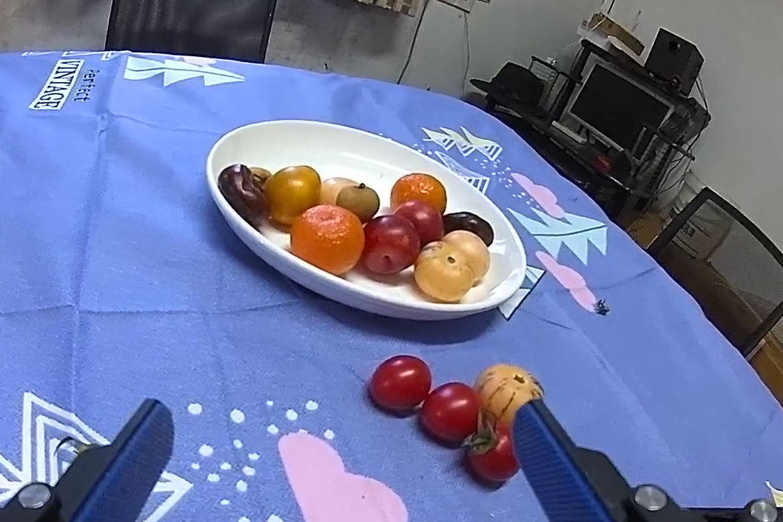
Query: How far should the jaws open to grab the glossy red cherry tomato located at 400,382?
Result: ~3.2cm.
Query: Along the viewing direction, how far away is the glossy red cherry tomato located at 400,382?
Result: ~22.2cm.
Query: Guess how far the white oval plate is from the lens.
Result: ~43.5cm.
